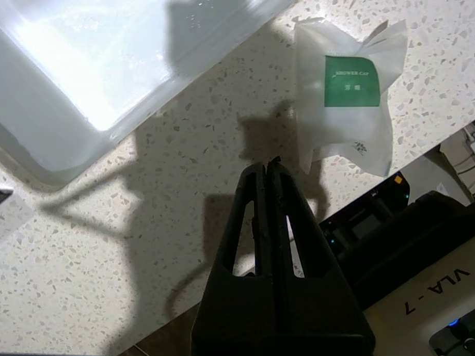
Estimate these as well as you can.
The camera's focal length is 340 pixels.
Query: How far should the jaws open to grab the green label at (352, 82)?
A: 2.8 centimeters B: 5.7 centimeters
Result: A
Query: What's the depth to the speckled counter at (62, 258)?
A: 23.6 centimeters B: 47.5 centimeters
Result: A
